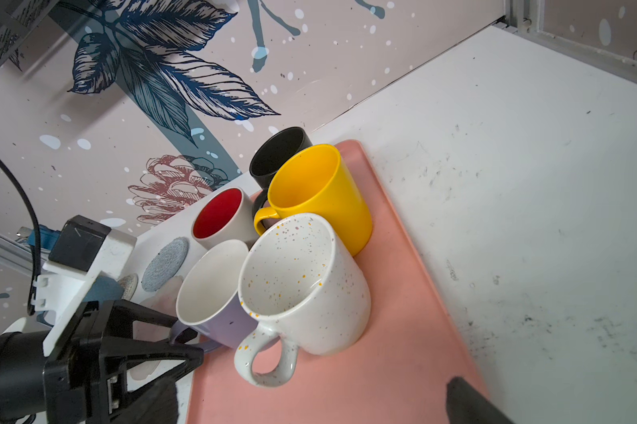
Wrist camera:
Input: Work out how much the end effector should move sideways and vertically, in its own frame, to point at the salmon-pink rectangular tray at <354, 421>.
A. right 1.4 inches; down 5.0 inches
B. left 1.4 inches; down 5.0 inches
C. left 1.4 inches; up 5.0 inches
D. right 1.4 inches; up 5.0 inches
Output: A. right 1.4 inches; down 5.0 inches
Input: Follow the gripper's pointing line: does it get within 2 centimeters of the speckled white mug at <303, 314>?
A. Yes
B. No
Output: B. No
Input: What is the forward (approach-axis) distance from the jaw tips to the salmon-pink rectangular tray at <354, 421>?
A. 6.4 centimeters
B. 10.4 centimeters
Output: A. 6.4 centimeters
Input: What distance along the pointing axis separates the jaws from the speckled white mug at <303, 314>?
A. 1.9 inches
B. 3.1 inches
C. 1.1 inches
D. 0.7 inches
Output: B. 3.1 inches
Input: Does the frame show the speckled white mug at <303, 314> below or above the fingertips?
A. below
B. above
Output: B. above
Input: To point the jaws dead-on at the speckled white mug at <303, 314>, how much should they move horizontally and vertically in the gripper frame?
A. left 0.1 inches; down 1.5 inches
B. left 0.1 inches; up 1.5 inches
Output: A. left 0.1 inches; down 1.5 inches
